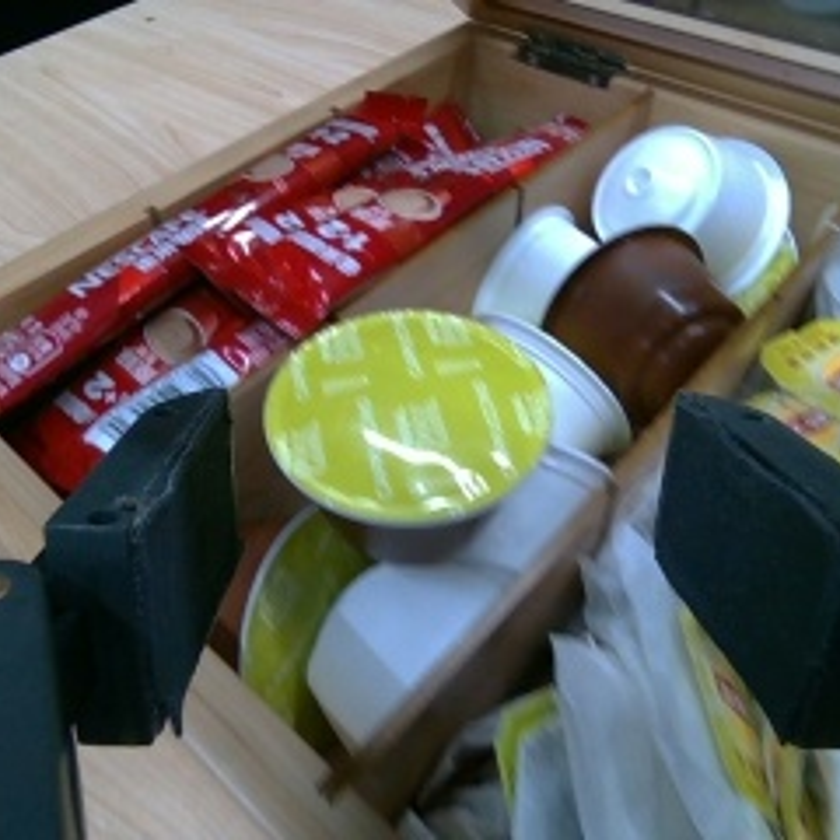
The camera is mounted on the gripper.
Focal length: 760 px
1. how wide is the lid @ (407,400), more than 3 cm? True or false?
true
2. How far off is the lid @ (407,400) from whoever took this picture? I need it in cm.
I'd estimate 14.0 cm.
